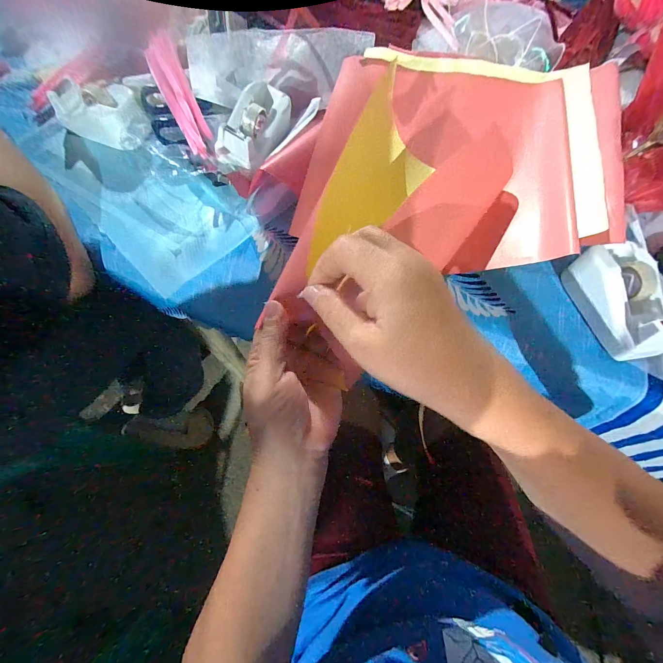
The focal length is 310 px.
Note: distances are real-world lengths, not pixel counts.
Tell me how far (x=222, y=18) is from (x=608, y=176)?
0.462 m

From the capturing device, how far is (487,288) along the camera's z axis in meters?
0.307

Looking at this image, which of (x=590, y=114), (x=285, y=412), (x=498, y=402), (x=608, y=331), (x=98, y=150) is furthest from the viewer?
(x=98, y=150)

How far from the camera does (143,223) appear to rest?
33.1 cm

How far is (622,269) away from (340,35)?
407 mm

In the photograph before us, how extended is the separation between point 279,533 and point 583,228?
12.93 inches

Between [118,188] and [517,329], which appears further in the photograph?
[118,188]

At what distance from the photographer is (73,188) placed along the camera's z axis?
1.106 ft

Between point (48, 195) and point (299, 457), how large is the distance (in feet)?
1.153

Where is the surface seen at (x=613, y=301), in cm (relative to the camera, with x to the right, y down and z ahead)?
(24.3, -2.6, 27.0)

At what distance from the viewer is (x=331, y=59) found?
39.6cm

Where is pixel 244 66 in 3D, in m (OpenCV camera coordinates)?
(-0.100, -0.304, 0.360)

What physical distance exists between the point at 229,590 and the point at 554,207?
39.9 centimetres

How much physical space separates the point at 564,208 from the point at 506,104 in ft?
0.604

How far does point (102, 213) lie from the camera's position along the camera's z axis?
331mm

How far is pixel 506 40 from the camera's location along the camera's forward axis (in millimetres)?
431

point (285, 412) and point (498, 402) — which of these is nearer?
point (498, 402)

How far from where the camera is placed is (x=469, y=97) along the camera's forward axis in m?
0.380

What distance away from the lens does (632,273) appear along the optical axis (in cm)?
26.7

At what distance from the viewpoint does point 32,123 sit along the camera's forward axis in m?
0.382

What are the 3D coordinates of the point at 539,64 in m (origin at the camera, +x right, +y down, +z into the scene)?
(0.256, -0.329, 0.386)

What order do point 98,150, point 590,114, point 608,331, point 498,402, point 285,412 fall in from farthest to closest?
point 98,150 > point 590,114 > point 608,331 > point 285,412 > point 498,402
